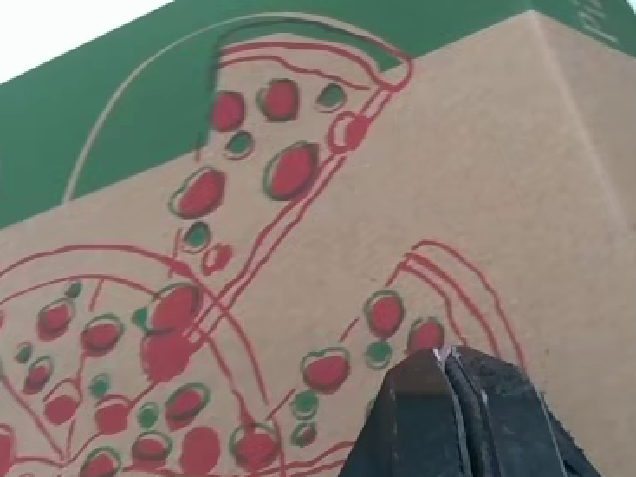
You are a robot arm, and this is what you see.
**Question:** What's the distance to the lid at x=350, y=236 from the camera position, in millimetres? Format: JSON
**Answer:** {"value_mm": 120}

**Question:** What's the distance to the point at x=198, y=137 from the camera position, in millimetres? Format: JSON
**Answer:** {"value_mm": 147}

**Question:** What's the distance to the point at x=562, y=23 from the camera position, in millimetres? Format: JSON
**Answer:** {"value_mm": 126}

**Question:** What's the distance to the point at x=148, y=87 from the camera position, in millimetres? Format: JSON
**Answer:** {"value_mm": 160}

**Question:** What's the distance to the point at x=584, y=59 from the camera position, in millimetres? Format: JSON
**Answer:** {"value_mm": 122}

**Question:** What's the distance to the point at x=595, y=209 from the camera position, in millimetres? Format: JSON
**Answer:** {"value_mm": 103}

